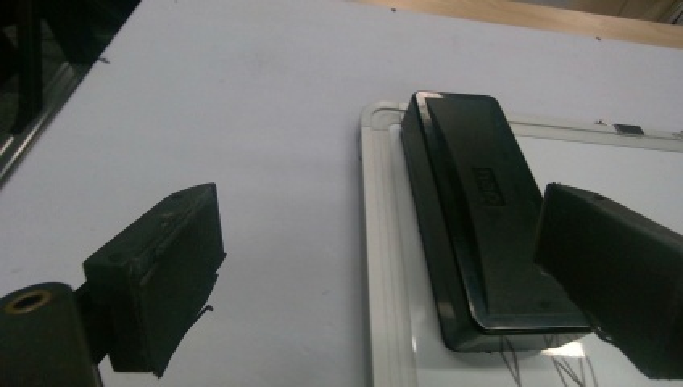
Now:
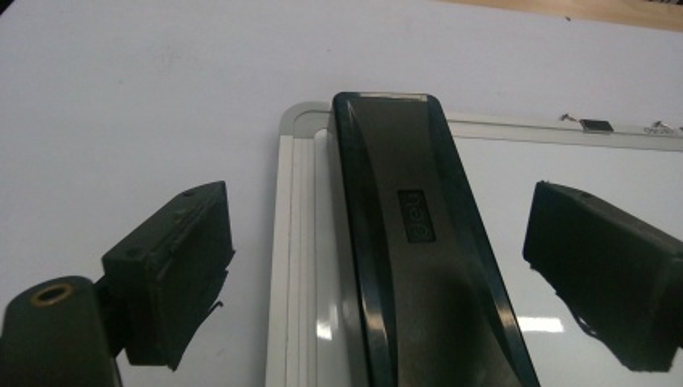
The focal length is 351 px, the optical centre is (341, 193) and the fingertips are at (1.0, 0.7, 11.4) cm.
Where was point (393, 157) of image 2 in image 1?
[465, 142]
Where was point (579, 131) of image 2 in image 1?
[613, 133]
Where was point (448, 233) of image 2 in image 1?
[514, 199]
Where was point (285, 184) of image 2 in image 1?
[369, 166]
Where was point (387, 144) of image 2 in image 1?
[459, 131]
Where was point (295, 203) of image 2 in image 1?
[378, 182]
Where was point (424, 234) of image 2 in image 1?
[495, 200]
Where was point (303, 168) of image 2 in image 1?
[382, 154]
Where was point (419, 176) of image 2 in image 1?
[487, 157]
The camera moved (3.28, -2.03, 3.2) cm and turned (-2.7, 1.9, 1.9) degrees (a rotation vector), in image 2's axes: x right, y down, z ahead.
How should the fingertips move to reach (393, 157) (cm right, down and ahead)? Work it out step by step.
In image 1: (465, 142)
Lens distortion: small
Corrected for the turn = (465, 142) rotated by (2.7, -1.9, -1.9) degrees = (451, 122)
Parallax in x = 451 - 393 = 58 px
Pixels from centre = 451 - 341 = 110 px
Depth = (focal length × move right - pixels from centre × move ahead) / parallax = (351 × 3.28 - 110 × 3.2) / 58 = (1151.28 - 352) / 58 = 799.28 / 58 = 13.8 cm
Right of the camera = (x - centre x) × depth / focal length = (393 - 341) × 13.8 / 351 = 2.0 cm
Down from the camera = (y - centre y) × depth / focal length = (157 - 193) × 13.8 / 351 = -1.4 cm
Offset = (right, down, depth) - fingertips = (2.0, -1.4, 13.8) - (1.0, 0.7, 11.4) = (1.0, -2.1, 2.4) cm
Is that point where the fingertips would close? no
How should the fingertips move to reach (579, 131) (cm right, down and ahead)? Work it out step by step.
In image 1: (613, 133)
Lens distortion: small
Corrected for the turn = (613, 133) rotated by (2.7, -1.9, -1.9) degrees = (595, 109)
Parallax in y = 109 - 131 = -22 px
Pixels from centre = 109 - 193 = -84 px
Depth = (focal length × move down - pixels from centre × move ahead) / parallax = (351 × (-2.03) - (-84) × 3.2) / (-22) = (-712.53 - (-268.8)) / (-22) = -443.73 / (-22) = 20.2 cm
Right of the camera = (x - centre x) × depth / focal length = (579 - 341) × 20.2 / 351 = 13.7 cm
Down from the camera = (y - centre y) × depth / focal length = (131 - 193) × 20.2 / 351 = -3.6 cm
Offset = (right, down, depth) - fingertips = (13.7, -3.6, 20.2) - (1.0, 0.7, 11.4) = (12.7, -4.3, 8.8) cm
Is that point where the fingertips would close? no
